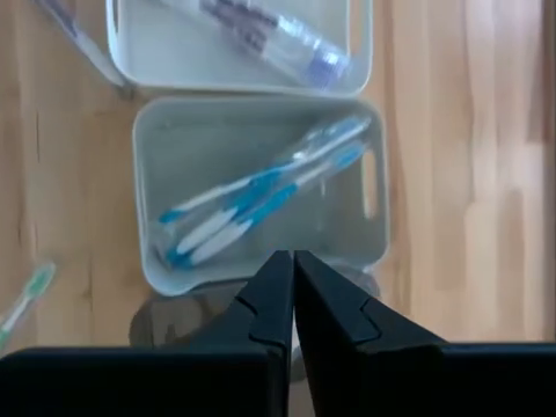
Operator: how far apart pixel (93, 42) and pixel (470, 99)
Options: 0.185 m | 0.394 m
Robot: 0.394 m
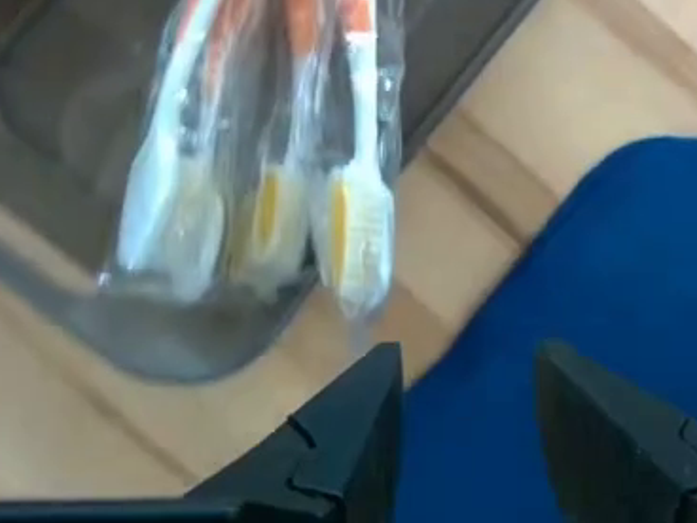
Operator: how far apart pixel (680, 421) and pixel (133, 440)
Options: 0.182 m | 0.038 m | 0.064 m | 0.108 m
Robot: 0.182 m
